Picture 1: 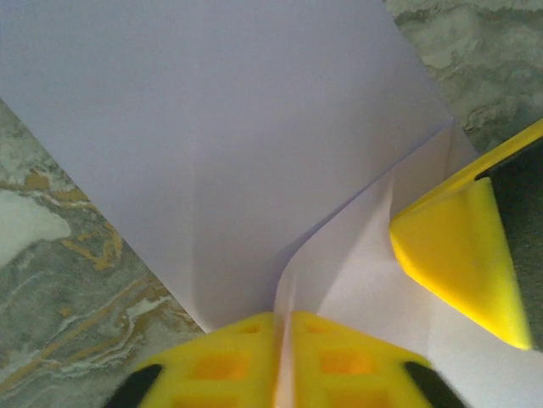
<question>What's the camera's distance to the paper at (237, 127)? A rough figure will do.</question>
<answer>9 cm</answer>
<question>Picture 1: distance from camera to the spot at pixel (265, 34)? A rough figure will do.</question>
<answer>9 cm</answer>
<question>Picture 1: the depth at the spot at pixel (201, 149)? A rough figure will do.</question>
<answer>9 cm</answer>
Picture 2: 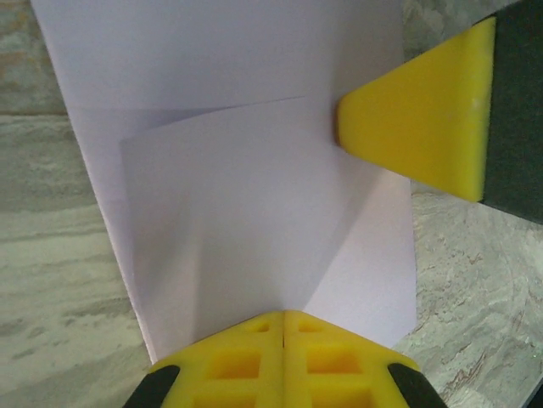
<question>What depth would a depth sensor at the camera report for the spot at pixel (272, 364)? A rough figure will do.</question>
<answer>6 cm</answer>
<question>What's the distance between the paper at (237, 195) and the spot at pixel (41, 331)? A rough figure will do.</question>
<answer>5 cm</answer>
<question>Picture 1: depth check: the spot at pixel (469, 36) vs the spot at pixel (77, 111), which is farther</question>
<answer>The spot at pixel (469, 36)</answer>
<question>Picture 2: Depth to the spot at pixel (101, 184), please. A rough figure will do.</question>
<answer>6 cm</answer>
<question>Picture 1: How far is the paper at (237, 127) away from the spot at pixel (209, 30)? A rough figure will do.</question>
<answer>3 cm</answer>
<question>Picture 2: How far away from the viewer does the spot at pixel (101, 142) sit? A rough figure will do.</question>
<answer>6 cm</answer>
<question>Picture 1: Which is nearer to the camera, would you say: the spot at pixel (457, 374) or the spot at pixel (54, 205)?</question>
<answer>The spot at pixel (54, 205)</answer>
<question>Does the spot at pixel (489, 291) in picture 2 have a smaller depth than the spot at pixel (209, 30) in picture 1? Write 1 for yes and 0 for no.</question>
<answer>0</answer>
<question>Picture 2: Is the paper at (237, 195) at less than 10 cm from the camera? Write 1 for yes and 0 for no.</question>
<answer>1</answer>
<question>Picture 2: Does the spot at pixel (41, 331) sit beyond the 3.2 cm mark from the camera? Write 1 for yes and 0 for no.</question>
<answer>1</answer>
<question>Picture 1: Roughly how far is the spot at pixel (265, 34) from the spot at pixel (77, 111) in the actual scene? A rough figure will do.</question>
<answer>5 cm</answer>
